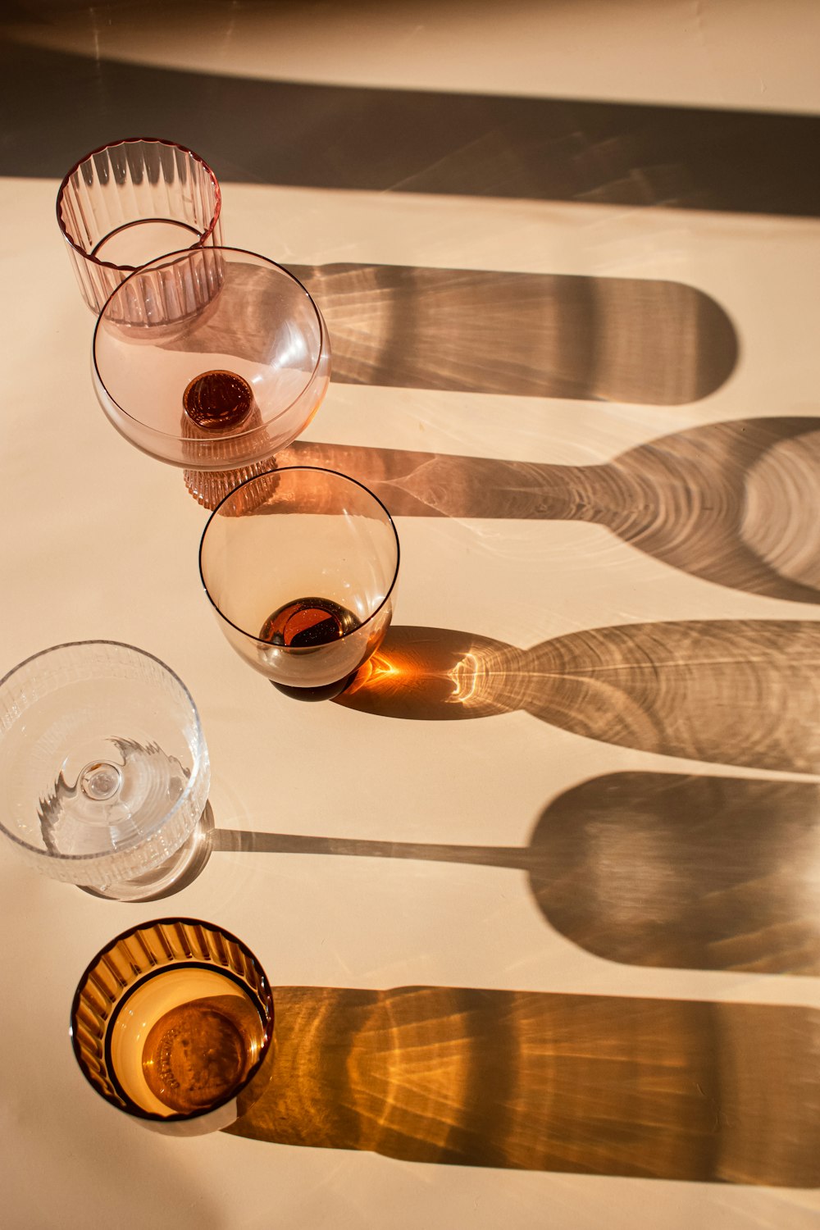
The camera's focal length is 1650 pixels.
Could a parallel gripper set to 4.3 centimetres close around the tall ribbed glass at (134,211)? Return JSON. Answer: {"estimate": false}
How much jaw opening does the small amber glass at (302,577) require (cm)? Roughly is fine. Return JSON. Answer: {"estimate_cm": 8}
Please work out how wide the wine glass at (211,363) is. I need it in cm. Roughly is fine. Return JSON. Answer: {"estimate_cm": 11}
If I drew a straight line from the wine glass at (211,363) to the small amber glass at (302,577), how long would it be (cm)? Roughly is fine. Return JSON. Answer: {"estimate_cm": 11}
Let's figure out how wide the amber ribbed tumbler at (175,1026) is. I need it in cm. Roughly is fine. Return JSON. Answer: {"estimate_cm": 8}
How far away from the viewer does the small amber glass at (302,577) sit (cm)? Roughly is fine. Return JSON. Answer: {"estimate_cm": 72}
